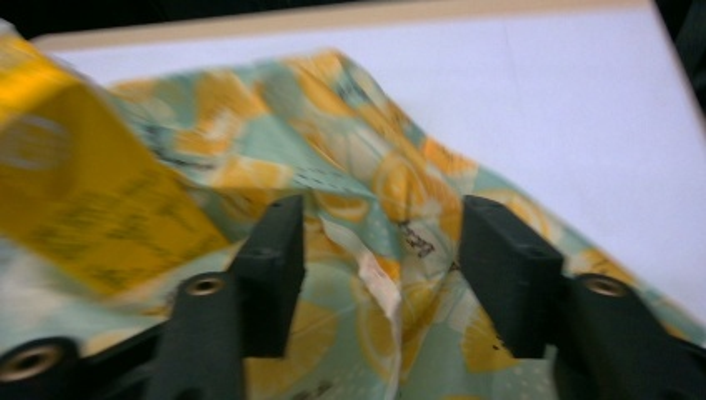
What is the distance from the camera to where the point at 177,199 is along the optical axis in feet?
0.412

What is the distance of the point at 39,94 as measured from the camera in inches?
3.49

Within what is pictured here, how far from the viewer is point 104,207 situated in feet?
0.360

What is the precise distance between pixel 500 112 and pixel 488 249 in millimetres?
149

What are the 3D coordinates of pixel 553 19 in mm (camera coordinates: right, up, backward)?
(144, 129, -257)

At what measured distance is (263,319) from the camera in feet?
0.231

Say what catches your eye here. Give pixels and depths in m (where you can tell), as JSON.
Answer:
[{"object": "yellow box", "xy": [85, 190], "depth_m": 0.104}, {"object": "bag", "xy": [383, 284]}]

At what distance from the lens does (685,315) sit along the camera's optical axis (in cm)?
10.1

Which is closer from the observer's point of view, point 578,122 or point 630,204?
point 630,204

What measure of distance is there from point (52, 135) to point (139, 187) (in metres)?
0.027

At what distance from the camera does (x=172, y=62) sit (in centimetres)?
35.1

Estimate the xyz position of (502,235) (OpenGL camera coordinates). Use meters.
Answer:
(0.032, -0.008, -0.077)

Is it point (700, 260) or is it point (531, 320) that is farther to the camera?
point (700, 260)

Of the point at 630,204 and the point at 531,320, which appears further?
the point at 630,204

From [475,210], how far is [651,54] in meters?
0.209

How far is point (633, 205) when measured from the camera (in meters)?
0.153

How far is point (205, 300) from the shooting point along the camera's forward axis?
0.201 feet
